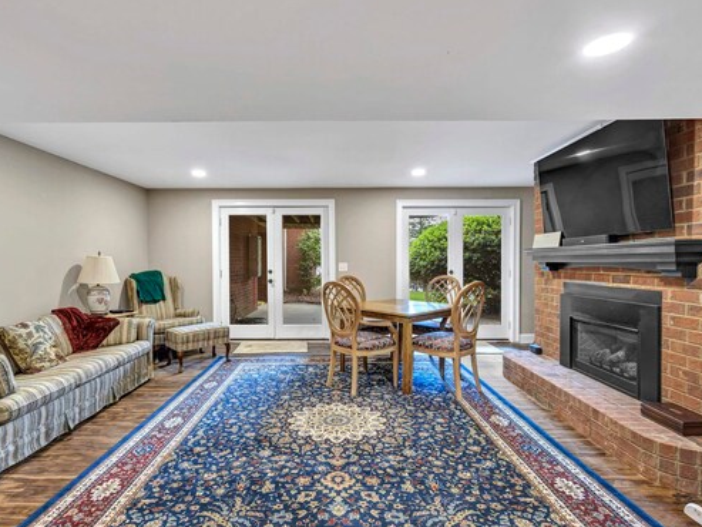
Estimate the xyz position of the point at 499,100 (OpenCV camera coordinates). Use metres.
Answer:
(0.76, -0.84, 1.93)

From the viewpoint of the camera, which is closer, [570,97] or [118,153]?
[570,97]

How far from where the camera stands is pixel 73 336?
10.1ft

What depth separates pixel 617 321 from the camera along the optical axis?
2.81m

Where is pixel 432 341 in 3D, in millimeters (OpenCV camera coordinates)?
(734, 713, 3357)

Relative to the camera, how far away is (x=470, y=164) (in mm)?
3995

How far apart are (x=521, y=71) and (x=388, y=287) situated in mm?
3873

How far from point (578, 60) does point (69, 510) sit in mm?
3067

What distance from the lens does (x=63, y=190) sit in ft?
11.5

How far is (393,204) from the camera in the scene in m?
5.27

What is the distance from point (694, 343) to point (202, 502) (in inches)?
114

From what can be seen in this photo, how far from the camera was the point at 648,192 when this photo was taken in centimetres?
254

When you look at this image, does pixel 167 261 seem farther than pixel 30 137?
Yes

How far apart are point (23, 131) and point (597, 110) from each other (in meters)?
4.00

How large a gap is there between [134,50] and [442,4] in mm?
1165

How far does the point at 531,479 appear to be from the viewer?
2017mm

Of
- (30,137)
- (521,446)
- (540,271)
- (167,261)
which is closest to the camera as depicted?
(521,446)

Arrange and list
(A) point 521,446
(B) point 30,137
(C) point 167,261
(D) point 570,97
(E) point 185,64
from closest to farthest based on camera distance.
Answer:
(E) point 185,64 < (D) point 570,97 < (A) point 521,446 < (B) point 30,137 < (C) point 167,261

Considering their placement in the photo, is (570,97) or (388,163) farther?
(388,163)

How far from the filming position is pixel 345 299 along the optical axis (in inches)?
129

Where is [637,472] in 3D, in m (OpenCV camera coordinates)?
(1.60, 1.17, 2.10)

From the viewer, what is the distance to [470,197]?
5.26 metres

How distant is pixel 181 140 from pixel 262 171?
1236 mm
